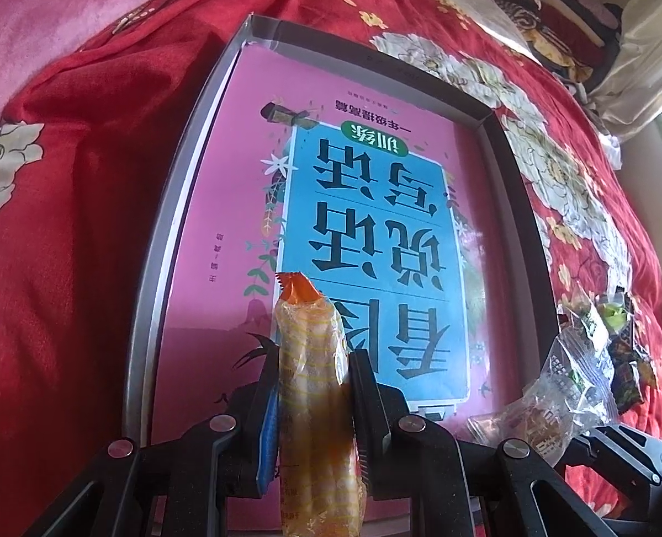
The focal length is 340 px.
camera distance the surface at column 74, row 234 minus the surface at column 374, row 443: 6.1 cm
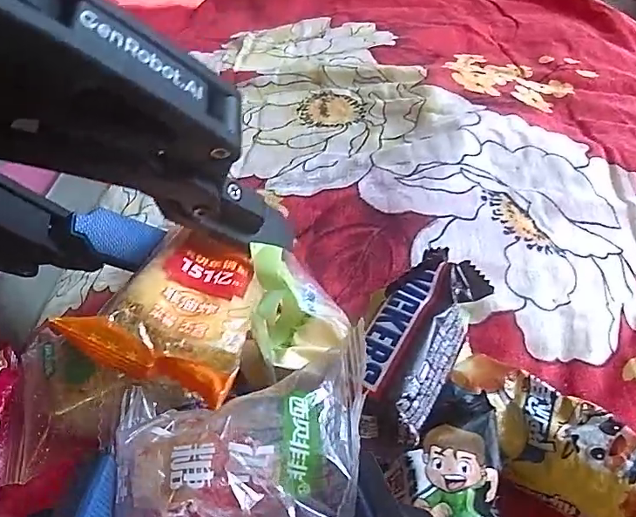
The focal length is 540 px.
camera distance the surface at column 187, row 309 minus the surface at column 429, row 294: -2.2 cm
